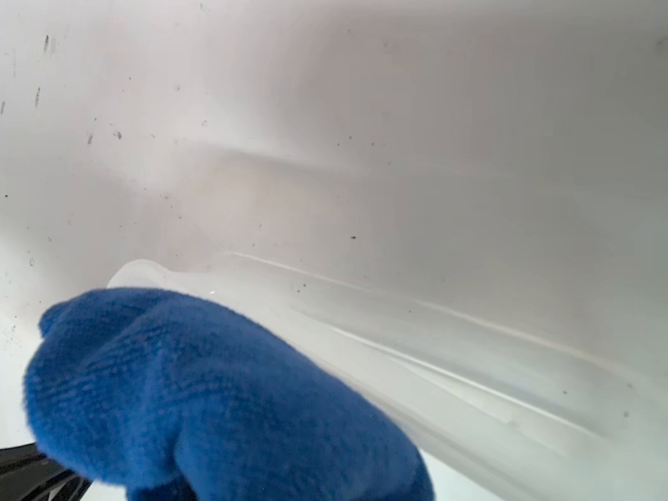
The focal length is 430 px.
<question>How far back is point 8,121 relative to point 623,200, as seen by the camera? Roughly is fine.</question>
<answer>9 cm</answer>
